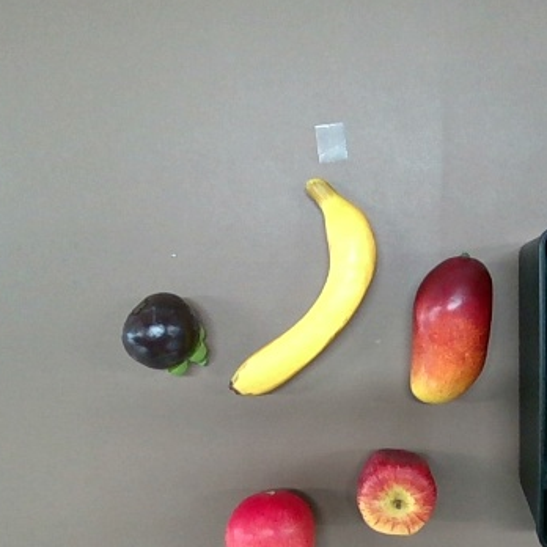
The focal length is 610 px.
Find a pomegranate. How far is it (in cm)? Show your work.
Pixel: (271, 527)
Edge pixels: (225, 540), (313, 540)
Apparent span = 313 - 225 = 88 px
True span ≈ 7.2 cm
Depth = focal length × true span / apparent span = 610 × 7.2 / 88 = 49.9 cm
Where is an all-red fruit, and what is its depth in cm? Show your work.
Pixel: (396, 491)
Edge pixels: (357, 491), (436, 491)
Apparent span = 436 - 357 = 79 px
True span ≈ 6.4 cm
Depth = focal length × true span / apparent span = 610 × 6.4 / 79 = 49.4 cm
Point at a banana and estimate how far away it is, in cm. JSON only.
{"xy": [296, 349], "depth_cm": 49.8}
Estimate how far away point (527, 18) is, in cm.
48.1
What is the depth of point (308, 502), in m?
0.554
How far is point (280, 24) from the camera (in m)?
0.486
